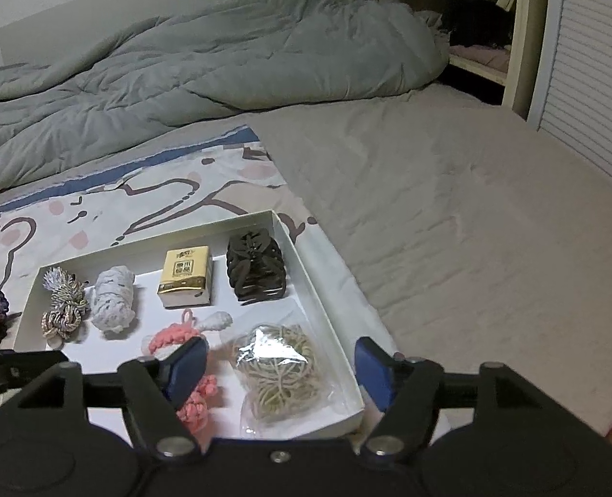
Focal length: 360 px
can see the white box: Yes
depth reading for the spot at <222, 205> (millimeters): 507
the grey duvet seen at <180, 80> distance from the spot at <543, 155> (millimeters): 862
